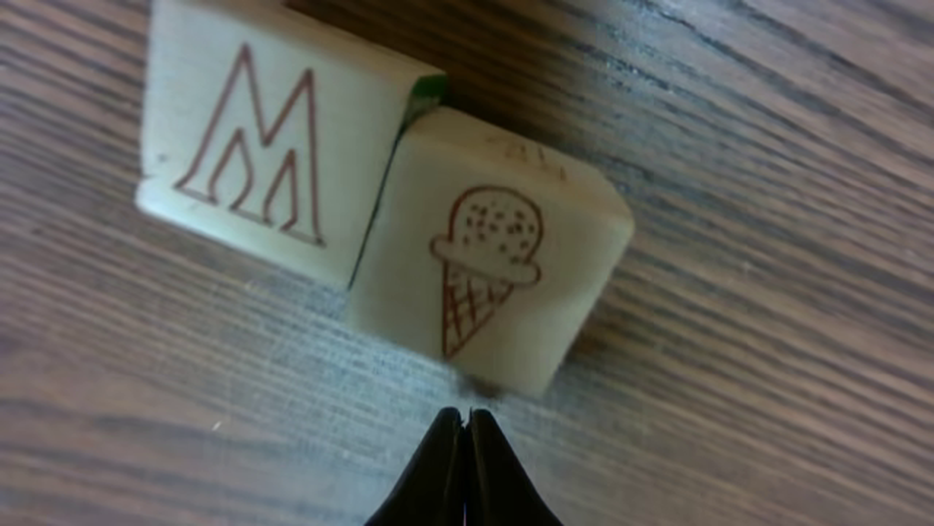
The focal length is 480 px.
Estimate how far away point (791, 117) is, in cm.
7.7
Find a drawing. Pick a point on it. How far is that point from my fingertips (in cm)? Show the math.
Where the fingertips would meet: at (462, 434), depth ≈ 9.5 cm
Drawing: at (485, 250), depth ≈ 5.9 cm
Forward = object depth - fingertip depth = 5.9 - 9.5 = -3.6 cm
Right of the fingertips ≈ 0.3 cm
Down from the fingertips ≈ -3.6 cm
Total distance = √(forward² + right² + down²) = √((-3.6)² + 0.3² + (-3.6)²) = 5.1 cm
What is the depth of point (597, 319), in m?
0.094
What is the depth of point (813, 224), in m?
0.083
